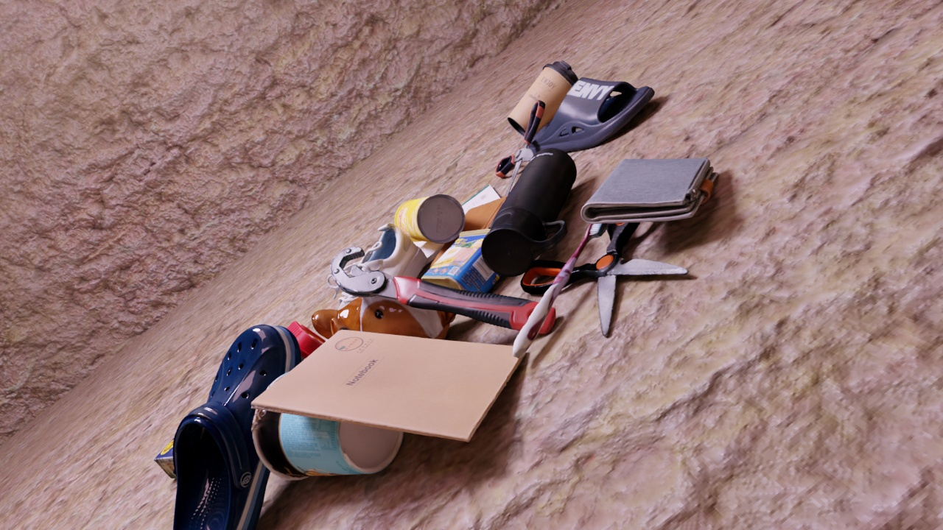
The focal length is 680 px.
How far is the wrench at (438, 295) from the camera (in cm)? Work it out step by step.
Edge pixels: (331, 263), (550, 330)
Real size across the line of sight ~ 23.8 cm
Size in pixels = sqrt((550 - 331)**2 + (330 - 263)**2) = 229 px
Distance from the camera = focal length * real size / size in pixels = 680 * 23.8 / 229 = 70.7 cm
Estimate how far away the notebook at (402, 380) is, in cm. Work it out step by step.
Edge pixels: (252, 405), (520, 359)
Real size across the line of sight ~ 24.7 cm
Size in pixels = sqrt((520 - 252)**2 + (405 - 359)**2) = 272 px
Distance from the camera = focal length * real size / size in pixels = 680 * 24.7 / 272 = 61.8 cm
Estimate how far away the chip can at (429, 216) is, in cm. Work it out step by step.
Edge pixels: (394, 218), (464, 218)
Real size across the line of sight ~ 10.7 cm
Size in pixels = 464 - 394 = 70 px
Distance from the camera = focal length * real size / size in pixels = 680 * 10.7 / 70 = 103.9 cm
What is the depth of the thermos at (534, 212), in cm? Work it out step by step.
Edge pixels: (570, 156), (500, 274)
Real size across the line of sight ~ 16.6 cm
Size in pixels = sqrt((570 - 500)**2 + (274 - 156)**2) = 137 px
Distance from the camera = focal length * real size / size in pixels = 680 * 16.6 / 137 = 82.4 cm
